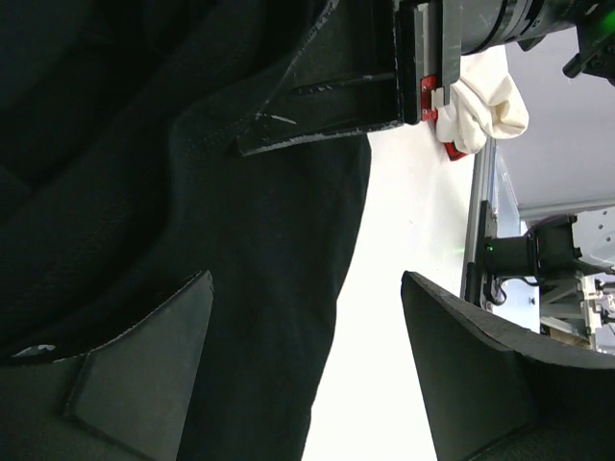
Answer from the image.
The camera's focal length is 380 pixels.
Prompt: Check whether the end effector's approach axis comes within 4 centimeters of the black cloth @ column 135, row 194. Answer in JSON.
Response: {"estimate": false}

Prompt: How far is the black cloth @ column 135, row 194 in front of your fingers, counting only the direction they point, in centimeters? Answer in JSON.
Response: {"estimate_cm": 2.2}

